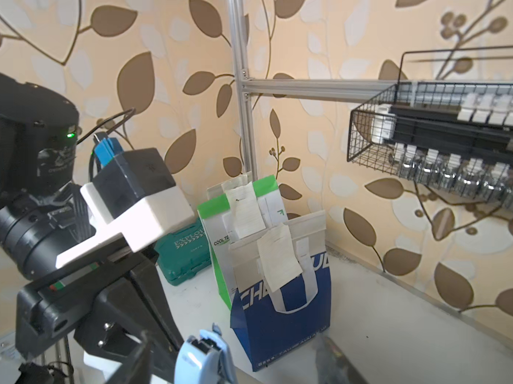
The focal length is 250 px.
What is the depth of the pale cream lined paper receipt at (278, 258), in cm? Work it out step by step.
Physical size ≈ 10.1 cm
Edge pixels: (269, 229), (286, 283)
Size in the image = √((286 − 269)² + (283 − 229)²) = 57 px
Distance from the camera = focal length × physical size ÷ size in the image = 250 × 10.1 ÷ 57 = 44.3 cm
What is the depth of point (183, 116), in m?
0.740
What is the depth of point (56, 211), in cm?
21.2
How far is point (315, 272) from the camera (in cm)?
46.9
